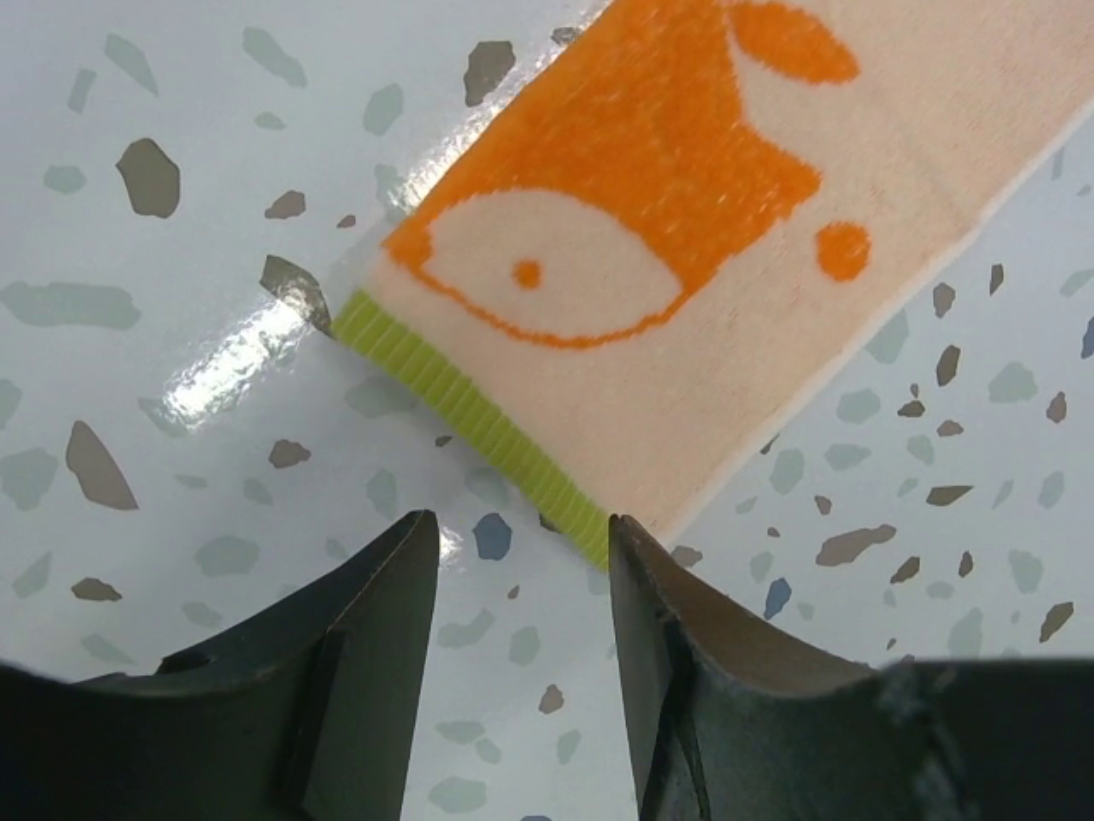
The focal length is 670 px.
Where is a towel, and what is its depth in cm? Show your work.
Position in the image: (727, 183)
Edges: (579, 36), (874, 328)
Apparent size = √((874 - 579)² + (328 - 36)²) = 415 px
Real size ≈ 12.7 cm
Distance = focal length × real size / apparent size = 670 × 12.7 / 415 = 20.5 cm
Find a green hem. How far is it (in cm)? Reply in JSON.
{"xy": [366, 329], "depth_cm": 18.3}
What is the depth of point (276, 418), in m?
0.187
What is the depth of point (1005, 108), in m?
0.203
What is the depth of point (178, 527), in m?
0.189
